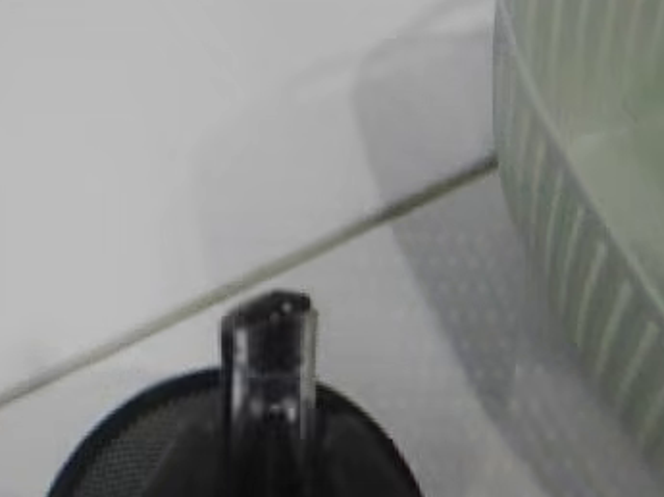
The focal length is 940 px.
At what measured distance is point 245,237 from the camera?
13.61 inches

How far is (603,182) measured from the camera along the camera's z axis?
0.345 m

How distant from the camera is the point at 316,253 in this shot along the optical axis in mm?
344

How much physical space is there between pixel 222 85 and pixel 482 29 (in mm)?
107

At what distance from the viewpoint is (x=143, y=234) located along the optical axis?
34.8 cm

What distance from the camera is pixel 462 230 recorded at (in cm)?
34.3

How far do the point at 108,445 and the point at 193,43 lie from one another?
0.224m

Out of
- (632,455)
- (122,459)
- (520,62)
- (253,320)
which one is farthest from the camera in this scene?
(632,455)

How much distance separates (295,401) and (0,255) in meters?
0.266

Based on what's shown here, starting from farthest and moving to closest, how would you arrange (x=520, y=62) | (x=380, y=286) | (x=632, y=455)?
1. (x=380, y=286)
2. (x=632, y=455)
3. (x=520, y=62)

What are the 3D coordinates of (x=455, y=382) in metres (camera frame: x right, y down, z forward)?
(0.041, 0.044, 0.317)

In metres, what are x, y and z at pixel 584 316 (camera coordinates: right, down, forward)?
(0.072, 0.020, 0.277)

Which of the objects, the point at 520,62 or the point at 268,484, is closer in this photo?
the point at 268,484

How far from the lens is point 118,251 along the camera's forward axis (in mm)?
345

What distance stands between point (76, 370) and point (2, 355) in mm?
28

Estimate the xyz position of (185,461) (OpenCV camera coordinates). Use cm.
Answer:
(-1.6, 2.3, 10.2)

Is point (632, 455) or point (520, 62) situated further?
point (632, 455)

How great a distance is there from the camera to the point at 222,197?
354 mm

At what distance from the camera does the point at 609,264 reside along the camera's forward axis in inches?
9.52

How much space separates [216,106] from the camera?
37.4 cm

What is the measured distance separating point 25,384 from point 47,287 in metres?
0.037

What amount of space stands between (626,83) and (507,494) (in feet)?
0.503

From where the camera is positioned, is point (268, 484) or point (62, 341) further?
point (62, 341)
